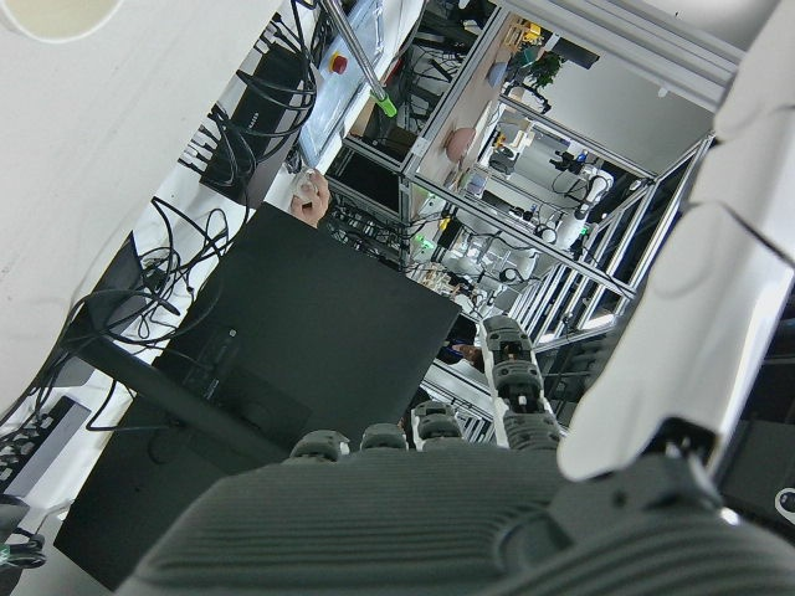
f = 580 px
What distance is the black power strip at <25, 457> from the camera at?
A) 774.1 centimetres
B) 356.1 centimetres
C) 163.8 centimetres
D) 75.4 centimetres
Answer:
D)
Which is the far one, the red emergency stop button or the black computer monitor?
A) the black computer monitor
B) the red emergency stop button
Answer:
B)
